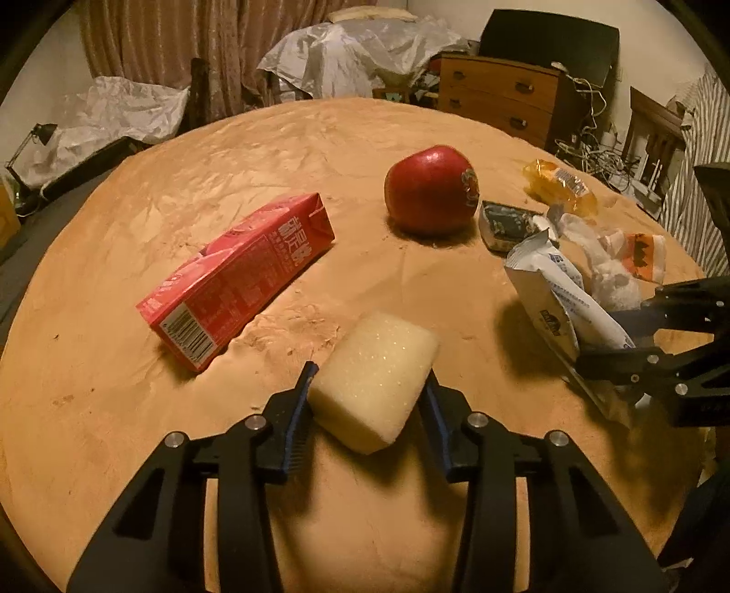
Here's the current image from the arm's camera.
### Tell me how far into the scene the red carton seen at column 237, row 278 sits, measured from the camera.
Approx. 0.138 meters

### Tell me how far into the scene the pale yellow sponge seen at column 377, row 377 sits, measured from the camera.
Approx. 0.087 meters

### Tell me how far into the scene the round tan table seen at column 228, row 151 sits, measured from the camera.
Approx. 0.447 meters

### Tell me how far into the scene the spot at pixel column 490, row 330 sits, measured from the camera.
Approx. 0.148 meters

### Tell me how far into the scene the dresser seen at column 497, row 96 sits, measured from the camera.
Approx. 0.981 meters

